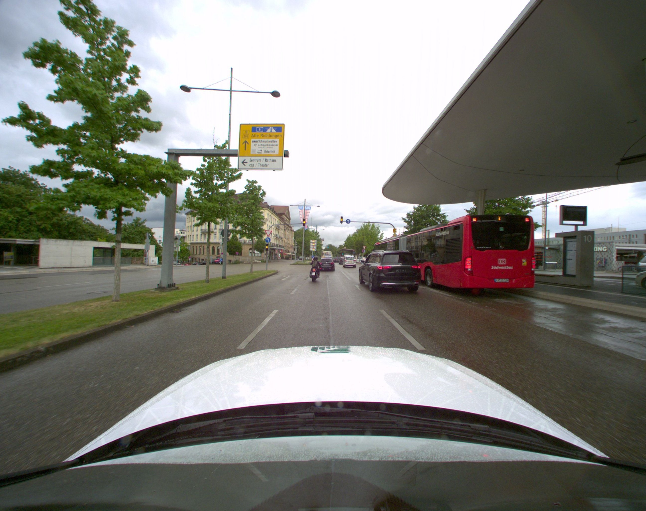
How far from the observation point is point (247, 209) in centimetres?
2029

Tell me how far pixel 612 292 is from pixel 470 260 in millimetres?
5592

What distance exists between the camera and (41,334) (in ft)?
14.6

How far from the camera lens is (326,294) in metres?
9.91

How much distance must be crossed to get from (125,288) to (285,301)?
36.2 ft

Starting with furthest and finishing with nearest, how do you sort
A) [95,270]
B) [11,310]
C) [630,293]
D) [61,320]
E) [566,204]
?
1. [95,270]
2. [566,204]
3. [630,293]
4. [11,310]
5. [61,320]

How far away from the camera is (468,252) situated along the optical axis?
8743 mm

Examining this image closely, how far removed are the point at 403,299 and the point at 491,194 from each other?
62.4 ft

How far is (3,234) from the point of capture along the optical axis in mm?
27910

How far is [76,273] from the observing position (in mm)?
22873

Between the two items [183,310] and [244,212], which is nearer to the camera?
[183,310]

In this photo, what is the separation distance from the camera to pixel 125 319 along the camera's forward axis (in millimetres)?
5435

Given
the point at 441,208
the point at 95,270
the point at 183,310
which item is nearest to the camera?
the point at 183,310

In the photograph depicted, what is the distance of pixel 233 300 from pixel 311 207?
4376 centimetres

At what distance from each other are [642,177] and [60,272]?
47.2m

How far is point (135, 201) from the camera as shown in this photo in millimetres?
7179

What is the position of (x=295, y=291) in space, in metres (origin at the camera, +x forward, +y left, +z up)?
(10.65, 1.42, -1.63)

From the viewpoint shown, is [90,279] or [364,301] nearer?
[364,301]

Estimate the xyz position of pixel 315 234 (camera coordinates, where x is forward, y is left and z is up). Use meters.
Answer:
(76.26, 3.78, 5.94)

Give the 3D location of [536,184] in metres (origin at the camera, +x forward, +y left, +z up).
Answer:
(18.44, -15.94, 5.24)

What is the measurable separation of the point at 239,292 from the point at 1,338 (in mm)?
6588

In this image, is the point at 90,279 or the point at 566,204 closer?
the point at 566,204

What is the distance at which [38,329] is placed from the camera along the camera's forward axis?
4795mm
